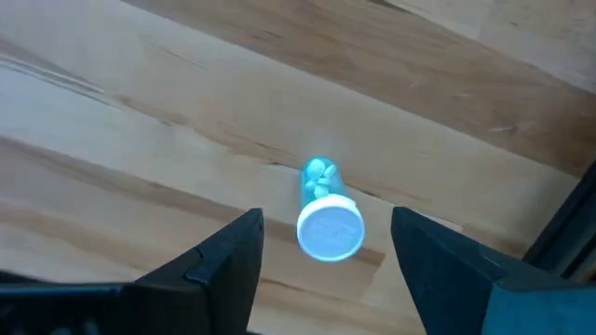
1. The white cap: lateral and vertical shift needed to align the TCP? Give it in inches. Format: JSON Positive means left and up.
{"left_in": -0.1, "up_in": -0.2}
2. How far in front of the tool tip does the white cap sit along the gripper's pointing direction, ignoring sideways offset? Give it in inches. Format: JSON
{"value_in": 0.2}
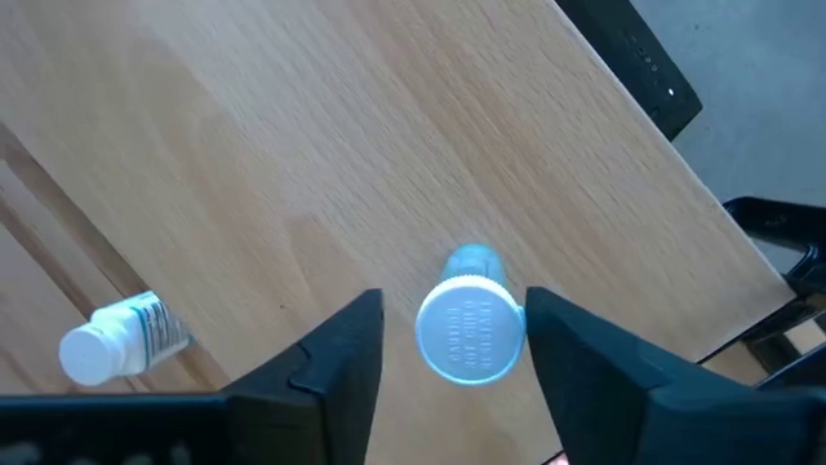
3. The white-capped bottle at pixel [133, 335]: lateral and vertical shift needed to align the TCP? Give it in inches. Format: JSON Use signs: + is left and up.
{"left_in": 8.3, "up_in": -4.3}
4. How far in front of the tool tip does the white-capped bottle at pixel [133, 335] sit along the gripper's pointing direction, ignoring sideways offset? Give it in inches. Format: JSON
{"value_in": 5.8}
